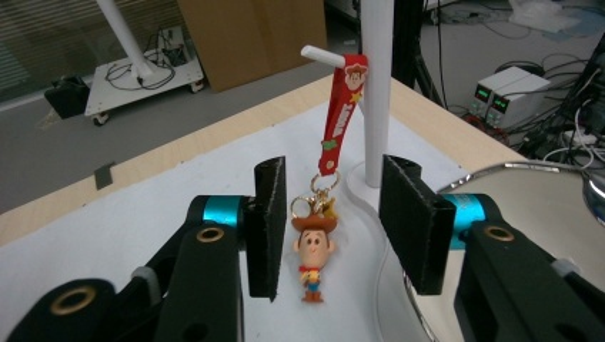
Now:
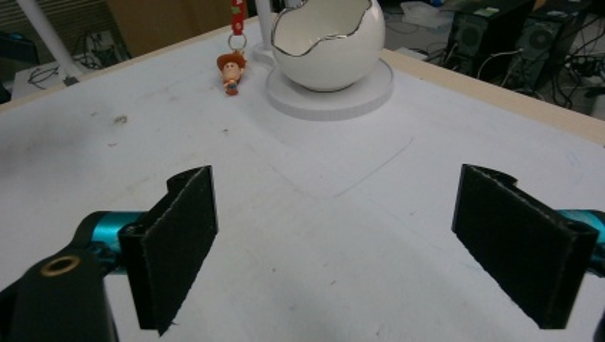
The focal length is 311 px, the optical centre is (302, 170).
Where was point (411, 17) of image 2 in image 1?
[522, 16]
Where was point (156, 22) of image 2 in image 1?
[225, 23]
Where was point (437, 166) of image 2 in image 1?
out of view
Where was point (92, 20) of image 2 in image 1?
[165, 15]
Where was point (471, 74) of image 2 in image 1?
out of view
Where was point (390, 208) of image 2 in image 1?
out of view
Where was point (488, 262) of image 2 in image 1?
on the gripper
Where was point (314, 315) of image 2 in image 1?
out of view
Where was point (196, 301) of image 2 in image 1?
out of view
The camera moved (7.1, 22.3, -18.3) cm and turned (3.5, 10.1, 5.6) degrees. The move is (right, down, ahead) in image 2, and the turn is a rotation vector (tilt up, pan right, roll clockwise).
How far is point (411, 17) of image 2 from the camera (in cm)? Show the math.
Match in image 1: (522, 16)
Lens distortion: small
Without the rotation = (522, 16) rotated by (-3.5, -10.1, -5.6) degrees = (431, 36)
Shift in x = 431 - 411 = 20 px
Pixels from centre = 431 - 302 = 129 px
Depth = (focal length * move right - pixels from centre * move ahead) / shift = (311 * 7.1 - 129 * (-18.3)) / 20 = (2208.1 - (-2360.7)) / 20 = 4568.8 / 20 = 228.4 cm
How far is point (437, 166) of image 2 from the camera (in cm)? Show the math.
Match in image 1: out of view, so can't triangulate
Estimated depth ~ 28.9 cm
